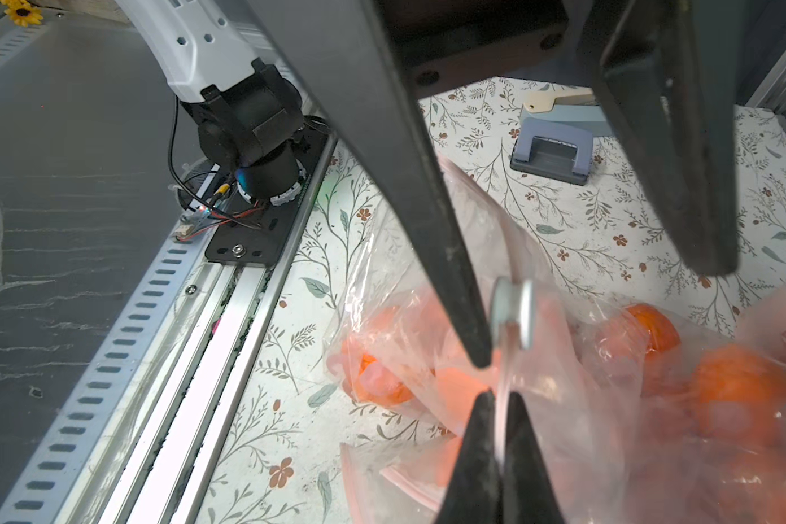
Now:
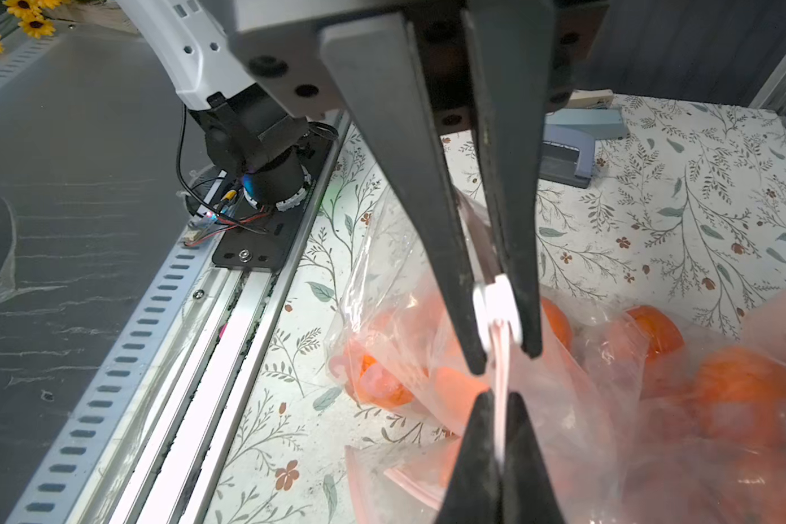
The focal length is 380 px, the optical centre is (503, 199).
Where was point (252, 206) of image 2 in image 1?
[245, 201]
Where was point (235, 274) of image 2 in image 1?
[229, 269]
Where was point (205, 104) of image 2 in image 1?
[198, 97]
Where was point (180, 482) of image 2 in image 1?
[173, 479]
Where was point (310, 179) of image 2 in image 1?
[305, 174]
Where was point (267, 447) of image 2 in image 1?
[261, 444]
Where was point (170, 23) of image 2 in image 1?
[164, 13]
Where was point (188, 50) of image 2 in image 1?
[181, 41]
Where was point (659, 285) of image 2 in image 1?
[656, 283]
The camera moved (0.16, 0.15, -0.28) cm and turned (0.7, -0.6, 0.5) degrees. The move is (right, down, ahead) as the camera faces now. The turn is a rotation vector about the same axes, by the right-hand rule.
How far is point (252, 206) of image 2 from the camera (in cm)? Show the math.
In image 1: (245, 201)
Lens distortion: small
Without the rotation = (245, 201) rotated by (-0.7, 0.6, -0.5) degrees = (251, 208)
Disparity in y = 208 - 206 = 2 px, too small to triangulate
Depth: about 42.8 cm
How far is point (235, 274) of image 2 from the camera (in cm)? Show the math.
In image 1: (229, 269)
Lens distortion: small
Without the rotation = (229, 269) rotated by (-0.7, 0.6, -0.5) degrees = (235, 276)
Disparity in y = 276 - 274 = 2 px, too small to triangulate
Depth: about 39.6 cm
